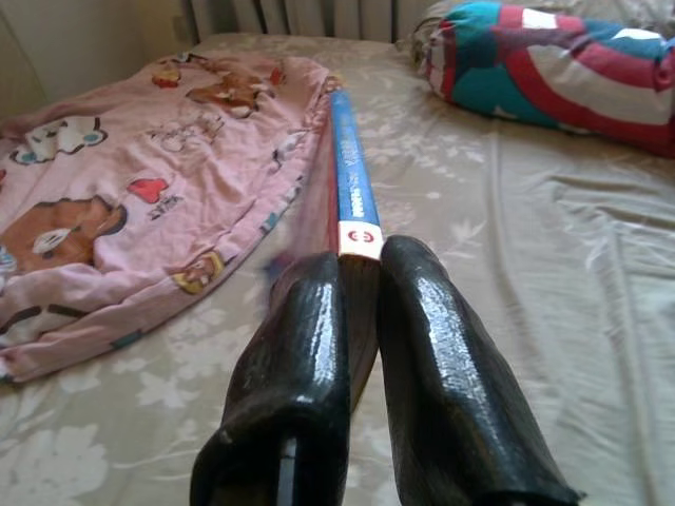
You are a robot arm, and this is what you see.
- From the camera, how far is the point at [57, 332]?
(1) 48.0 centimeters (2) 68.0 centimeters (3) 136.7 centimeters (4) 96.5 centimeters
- 1
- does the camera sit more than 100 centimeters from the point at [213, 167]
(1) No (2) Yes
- 1
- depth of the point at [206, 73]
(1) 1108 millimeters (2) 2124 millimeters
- 1
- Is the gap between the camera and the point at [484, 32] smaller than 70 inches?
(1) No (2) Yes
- 2
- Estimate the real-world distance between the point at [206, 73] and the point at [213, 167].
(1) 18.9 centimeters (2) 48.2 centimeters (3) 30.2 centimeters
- 2
